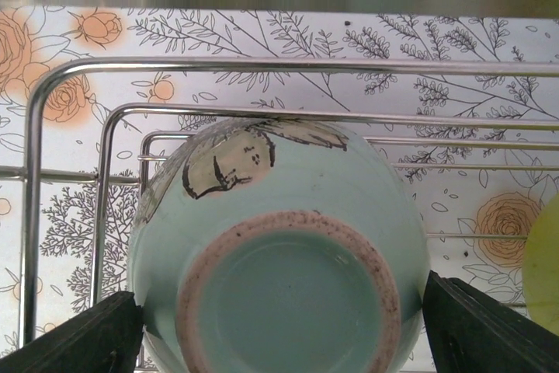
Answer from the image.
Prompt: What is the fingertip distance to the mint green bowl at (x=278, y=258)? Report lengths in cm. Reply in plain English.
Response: 2.1 cm.

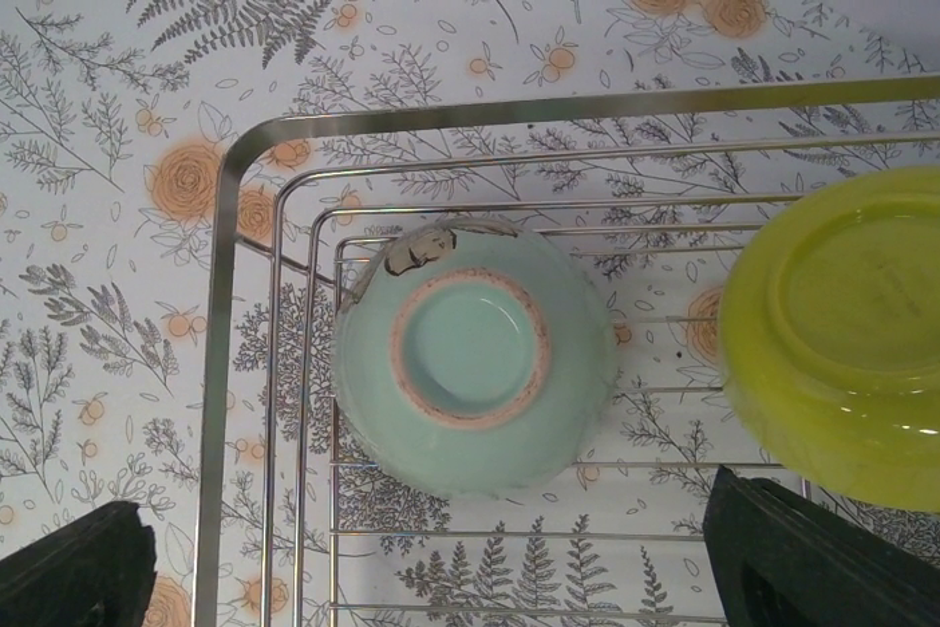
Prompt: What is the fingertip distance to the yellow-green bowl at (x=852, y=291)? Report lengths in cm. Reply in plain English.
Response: 15.6 cm.

